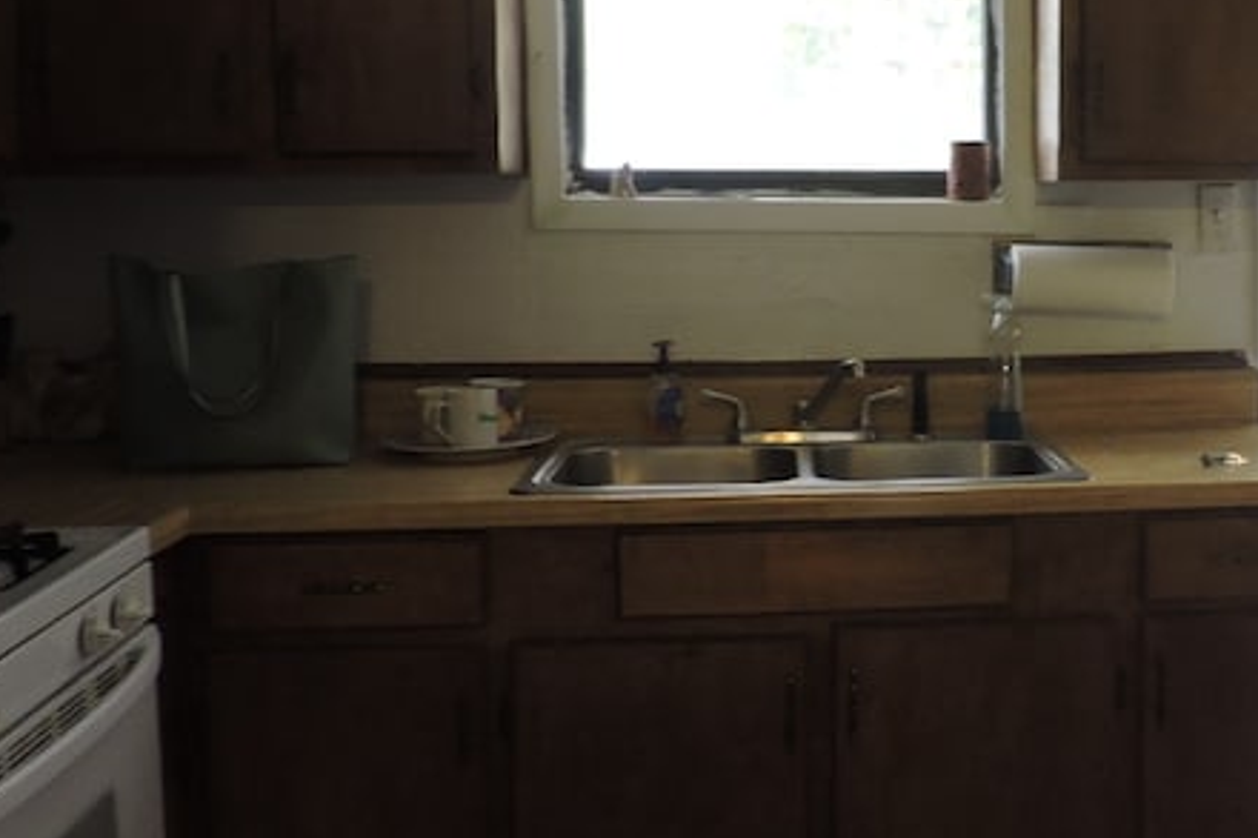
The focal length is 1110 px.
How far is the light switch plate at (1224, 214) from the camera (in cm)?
229.1
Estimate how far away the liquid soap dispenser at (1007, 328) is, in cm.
218.0
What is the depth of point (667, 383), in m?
2.125
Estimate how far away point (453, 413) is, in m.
1.938
